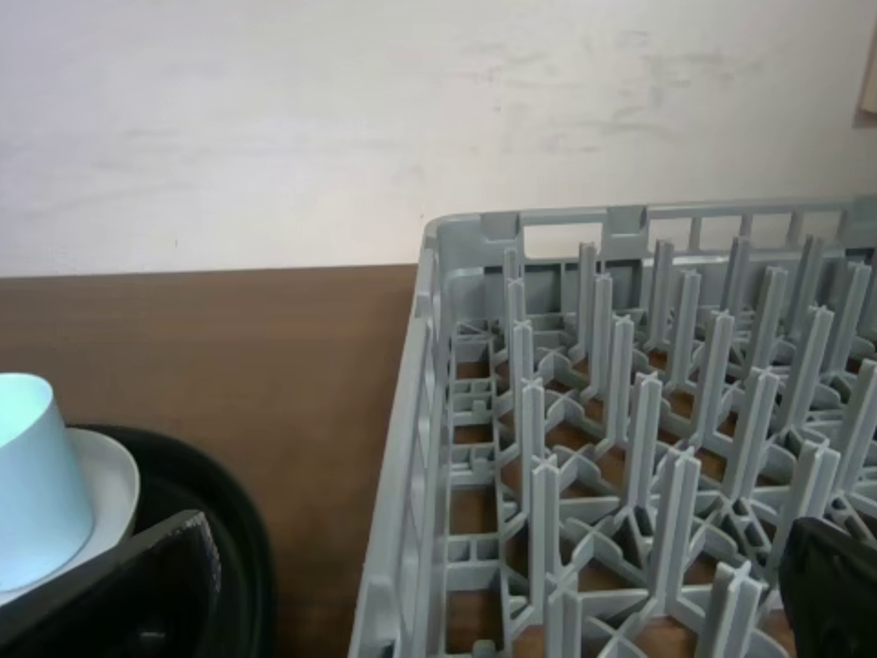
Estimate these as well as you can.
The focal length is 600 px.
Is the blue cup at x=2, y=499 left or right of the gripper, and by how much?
0.213 m left

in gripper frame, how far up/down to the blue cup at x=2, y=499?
0.102 m down

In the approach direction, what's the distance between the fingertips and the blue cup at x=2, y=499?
0.126 m

